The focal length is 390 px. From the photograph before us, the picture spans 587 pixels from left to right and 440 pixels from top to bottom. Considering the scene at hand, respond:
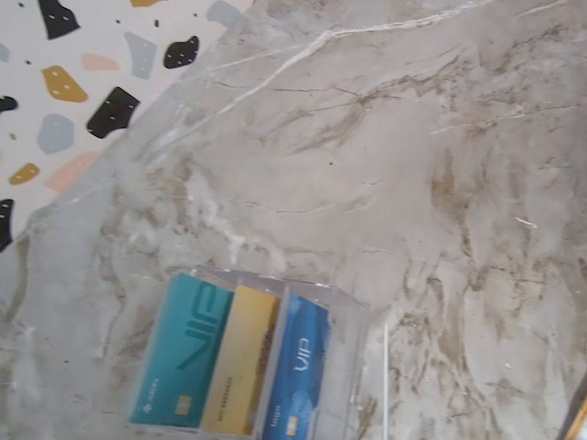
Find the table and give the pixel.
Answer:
(497, 131)

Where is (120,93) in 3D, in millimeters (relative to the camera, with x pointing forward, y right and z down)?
(488, -174, -122)

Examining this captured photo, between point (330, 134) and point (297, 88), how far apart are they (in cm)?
7.1

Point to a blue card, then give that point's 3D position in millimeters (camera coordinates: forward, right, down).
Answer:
[297,369], at (267, 4, 95)

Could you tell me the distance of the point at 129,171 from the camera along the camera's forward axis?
1.482 feet

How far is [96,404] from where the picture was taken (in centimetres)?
35.0

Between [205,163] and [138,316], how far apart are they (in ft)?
0.479

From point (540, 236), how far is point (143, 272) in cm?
34.4

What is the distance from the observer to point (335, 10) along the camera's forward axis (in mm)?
467

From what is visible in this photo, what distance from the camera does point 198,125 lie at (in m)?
0.451

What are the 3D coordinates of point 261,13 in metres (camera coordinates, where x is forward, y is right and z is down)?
(0.500, -0.029, -0.219)

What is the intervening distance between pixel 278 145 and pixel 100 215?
182 millimetres

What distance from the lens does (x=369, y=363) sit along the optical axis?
0.288 m

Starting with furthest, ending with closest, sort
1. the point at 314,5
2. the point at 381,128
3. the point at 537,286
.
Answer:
the point at 314,5 → the point at 381,128 → the point at 537,286

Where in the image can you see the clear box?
(345,375)

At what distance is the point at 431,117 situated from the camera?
0.365 meters

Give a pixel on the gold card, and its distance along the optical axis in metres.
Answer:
(241,363), 0.266 metres

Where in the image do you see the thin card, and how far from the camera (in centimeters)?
[385,386], 27.6 centimeters

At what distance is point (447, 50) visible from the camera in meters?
0.394

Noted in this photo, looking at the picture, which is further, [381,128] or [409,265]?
[381,128]

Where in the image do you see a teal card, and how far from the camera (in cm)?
[183, 351], 27.1 cm

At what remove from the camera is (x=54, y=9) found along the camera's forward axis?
0.422 metres

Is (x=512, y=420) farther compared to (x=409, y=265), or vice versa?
(x=409, y=265)
